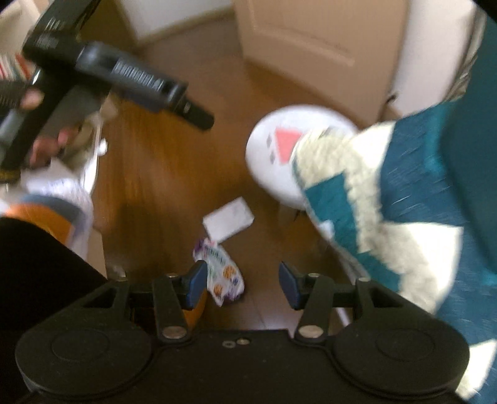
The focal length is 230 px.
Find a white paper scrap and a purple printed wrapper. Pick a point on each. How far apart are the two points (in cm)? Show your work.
White paper scrap: pixel (228, 221), depth ~ 61.9 cm
Purple printed wrapper: pixel (219, 270), depth ~ 54.5 cm
Offset in the image plane ~ 11.9 cm
Depth offset = 61.9 - 54.5 = 7.4 cm
Distance = sqrt(offset in the image plane**2 + depth offset**2) = sqrt(11.9**2 + 7.4**2) = 14.0 cm
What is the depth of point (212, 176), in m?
0.680
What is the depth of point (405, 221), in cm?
19.6
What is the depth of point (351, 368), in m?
0.040
